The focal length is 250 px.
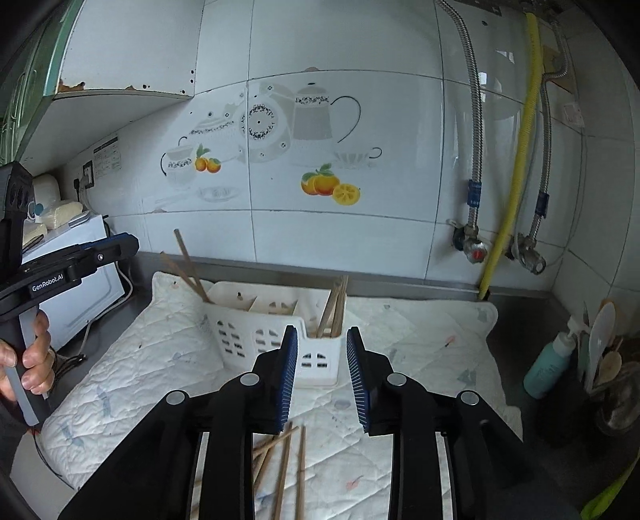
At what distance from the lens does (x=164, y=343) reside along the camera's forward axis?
0.412 meters

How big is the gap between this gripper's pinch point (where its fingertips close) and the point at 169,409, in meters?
0.086

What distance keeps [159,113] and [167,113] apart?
0.030m

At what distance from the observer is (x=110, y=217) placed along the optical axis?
53.8 centimetres

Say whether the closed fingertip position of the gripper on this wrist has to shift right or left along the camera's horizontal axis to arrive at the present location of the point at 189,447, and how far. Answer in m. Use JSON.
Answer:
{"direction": "left", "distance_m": 0.039}

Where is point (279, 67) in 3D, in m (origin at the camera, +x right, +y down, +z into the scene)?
(-0.068, -0.348, 0.307)

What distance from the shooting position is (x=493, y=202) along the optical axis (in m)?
0.334

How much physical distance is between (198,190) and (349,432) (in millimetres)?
508

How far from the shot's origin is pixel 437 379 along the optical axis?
1.148 ft

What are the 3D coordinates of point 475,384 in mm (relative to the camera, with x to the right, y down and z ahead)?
(266, 190, 326)

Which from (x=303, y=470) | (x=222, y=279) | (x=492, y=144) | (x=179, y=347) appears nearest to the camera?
(x=303, y=470)

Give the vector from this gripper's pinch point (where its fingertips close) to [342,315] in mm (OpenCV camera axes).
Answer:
(30, 20, 193)

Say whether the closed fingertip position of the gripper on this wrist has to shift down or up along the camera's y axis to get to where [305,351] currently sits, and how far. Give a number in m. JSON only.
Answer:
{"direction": "down", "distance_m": 0.069}

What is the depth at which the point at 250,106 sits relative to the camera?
0.349 m

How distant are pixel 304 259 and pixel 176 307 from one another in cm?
33.8

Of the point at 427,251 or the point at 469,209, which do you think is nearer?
the point at 469,209

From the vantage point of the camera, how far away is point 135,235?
0.541 meters

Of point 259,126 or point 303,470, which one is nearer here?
point 303,470

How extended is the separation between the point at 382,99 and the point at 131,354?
2.142 ft

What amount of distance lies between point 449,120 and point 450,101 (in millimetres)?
35

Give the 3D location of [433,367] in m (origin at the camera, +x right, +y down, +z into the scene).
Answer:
(0.199, 0.166, 0.376)

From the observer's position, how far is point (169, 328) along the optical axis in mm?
457

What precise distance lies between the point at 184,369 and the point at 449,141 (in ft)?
1.921

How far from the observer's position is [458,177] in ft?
1.099

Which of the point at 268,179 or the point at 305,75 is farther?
the point at 268,179

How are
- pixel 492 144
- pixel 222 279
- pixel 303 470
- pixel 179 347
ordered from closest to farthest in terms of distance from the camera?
pixel 303 470 < pixel 492 144 < pixel 179 347 < pixel 222 279

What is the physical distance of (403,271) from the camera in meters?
0.434
